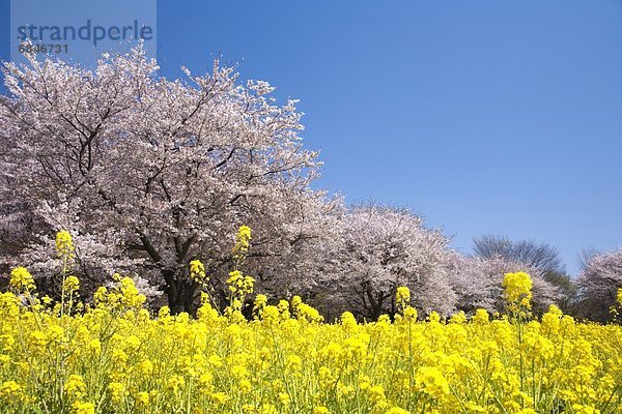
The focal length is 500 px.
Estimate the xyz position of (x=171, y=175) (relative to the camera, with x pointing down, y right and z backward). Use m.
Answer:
(-1.08, -4.76, -16.94)

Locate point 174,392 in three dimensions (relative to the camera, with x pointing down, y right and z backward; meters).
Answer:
(1.29, -0.95, -3.45)

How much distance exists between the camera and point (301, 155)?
18.8 m

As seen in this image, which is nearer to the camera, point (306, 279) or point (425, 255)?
point (306, 279)

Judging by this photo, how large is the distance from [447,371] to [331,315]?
27.2 metres

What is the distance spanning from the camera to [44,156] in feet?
53.4

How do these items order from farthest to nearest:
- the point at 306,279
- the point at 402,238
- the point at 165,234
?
the point at 402,238 → the point at 306,279 → the point at 165,234

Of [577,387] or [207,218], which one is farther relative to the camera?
[207,218]

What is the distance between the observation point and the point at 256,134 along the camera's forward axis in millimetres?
17797

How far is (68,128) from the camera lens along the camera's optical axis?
16.1 meters

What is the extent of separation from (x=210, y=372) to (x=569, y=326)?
389 centimetres

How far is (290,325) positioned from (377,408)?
6.15ft

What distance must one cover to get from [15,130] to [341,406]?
18.3 meters

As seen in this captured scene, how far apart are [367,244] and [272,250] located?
8.15 m

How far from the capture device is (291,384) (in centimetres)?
357

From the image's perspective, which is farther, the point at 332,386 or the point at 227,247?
the point at 227,247

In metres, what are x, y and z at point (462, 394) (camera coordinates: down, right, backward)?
(1.21, 0.98, -3.21)

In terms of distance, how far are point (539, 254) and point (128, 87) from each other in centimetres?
4062

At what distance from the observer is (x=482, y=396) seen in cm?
315

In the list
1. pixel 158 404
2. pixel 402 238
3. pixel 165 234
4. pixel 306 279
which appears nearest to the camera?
pixel 158 404

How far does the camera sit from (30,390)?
11.9 ft

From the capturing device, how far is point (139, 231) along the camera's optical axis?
15.7 meters

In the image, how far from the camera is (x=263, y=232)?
1795 centimetres
